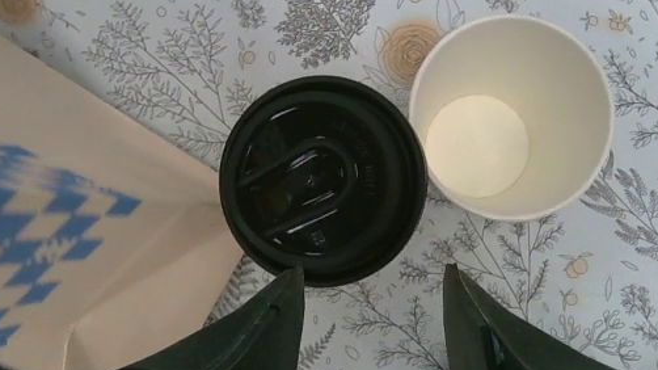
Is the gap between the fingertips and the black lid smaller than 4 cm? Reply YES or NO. NO
